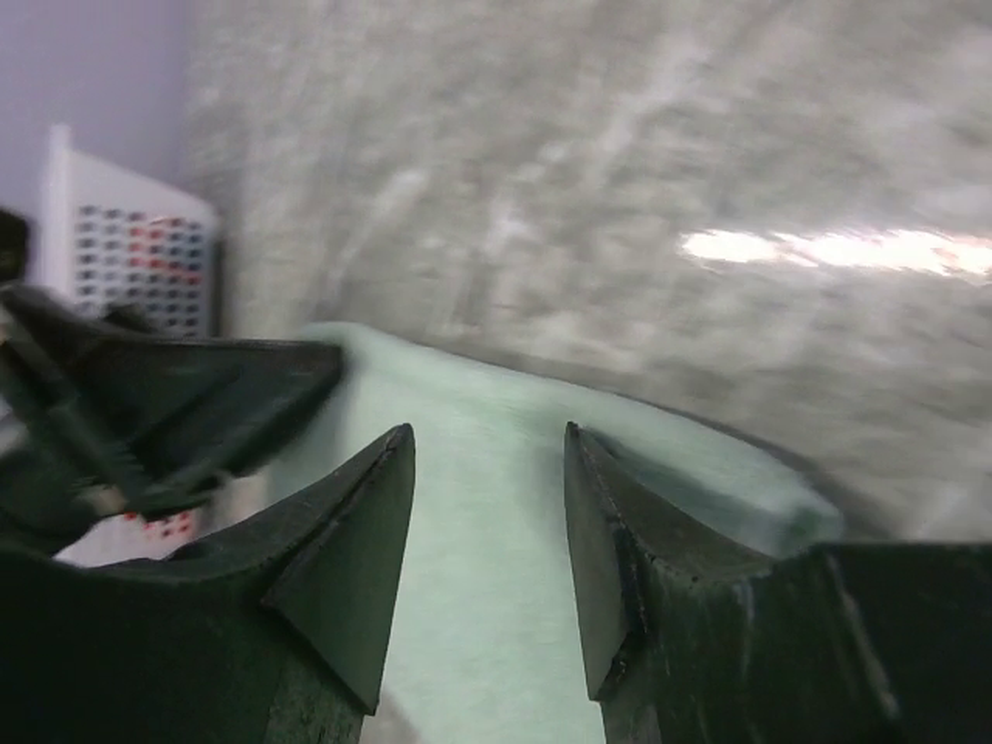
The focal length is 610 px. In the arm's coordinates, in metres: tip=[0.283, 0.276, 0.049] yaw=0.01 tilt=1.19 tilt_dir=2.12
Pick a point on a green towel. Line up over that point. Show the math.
Green towel: pixel (484, 665)
Spot straight below the gripper: (587, 438)
Offset right in the image ≈ -0.039 m
Offset up in the image ≈ -0.074 m
Image right, in the arm's axes = (cos(yaw), sin(yaw)) = (cos(0.01), sin(0.01)) = (1.000, 0.010)
Image up, in the arm's axes = (-sin(yaw), cos(yaw)) = (-0.010, 1.000)
Move = offset right × image right + offset up × image up = -0.039 × (1.000, 0.010) + (-0.074) × (-0.010, 1.000) = (-0.038, -0.074) m
New position = tip + move = (0.283, 0.276) + (-0.038, -0.074) = (0.245, 0.202) m
Distance to move = √((-0.038)² + (-0.074)²) = 0.083 m
Lined up before moving (within 0.02 m)? 0.083 ≥ 0.02, so no
